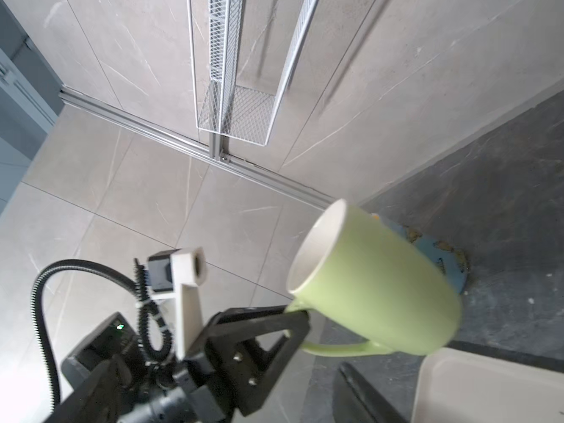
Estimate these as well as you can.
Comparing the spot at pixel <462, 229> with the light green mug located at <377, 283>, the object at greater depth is the spot at pixel <462, 229>.
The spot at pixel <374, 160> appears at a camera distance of 667 millimeters.
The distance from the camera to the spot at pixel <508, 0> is 353 millimeters.
